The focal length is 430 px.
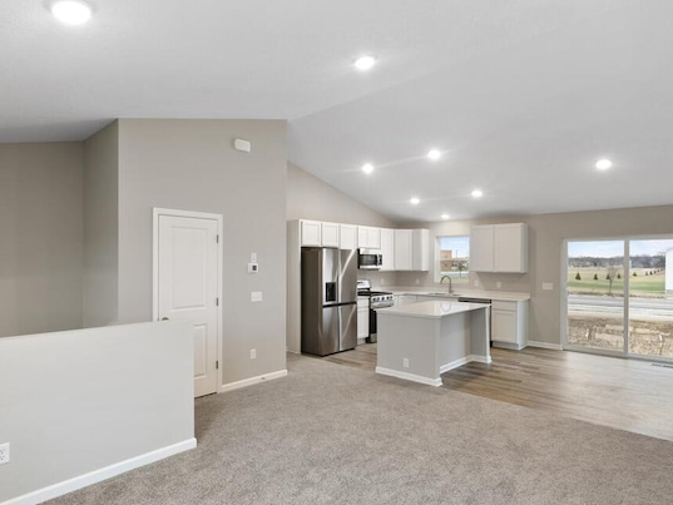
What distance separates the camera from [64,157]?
4482mm

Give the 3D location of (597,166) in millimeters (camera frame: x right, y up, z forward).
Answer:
(3263, 1083, 5545)

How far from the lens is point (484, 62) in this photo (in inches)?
148

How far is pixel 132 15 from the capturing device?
2.18 meters

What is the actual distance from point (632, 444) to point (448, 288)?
199 inches

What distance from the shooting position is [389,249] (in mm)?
8401

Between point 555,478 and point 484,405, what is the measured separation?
1.43 metres

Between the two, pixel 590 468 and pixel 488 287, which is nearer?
pixel 590 468

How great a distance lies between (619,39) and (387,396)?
3673 mm

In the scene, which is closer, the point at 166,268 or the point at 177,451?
the point at 177,451

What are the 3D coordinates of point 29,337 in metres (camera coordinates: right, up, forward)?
(-1.81, -0.50, 2.45)

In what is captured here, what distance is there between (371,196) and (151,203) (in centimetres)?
454

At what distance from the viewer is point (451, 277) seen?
339 inches

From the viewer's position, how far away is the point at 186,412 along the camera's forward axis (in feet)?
10.5

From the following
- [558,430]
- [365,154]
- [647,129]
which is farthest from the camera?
[365,154]

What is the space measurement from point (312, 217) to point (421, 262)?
2563mm

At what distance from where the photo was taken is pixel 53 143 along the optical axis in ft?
14.6

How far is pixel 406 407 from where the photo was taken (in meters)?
4.16

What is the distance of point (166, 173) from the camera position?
13.5 ft

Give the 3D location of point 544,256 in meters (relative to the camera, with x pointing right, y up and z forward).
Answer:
(3.56, -0.07, 7.52)

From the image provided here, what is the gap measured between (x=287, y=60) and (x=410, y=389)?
354cm

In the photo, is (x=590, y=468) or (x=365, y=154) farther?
(x=365, y=154)

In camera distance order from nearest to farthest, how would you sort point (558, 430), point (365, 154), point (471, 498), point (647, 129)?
point (471, 498), point (558, 430), point (647, 129), point (365, 154)
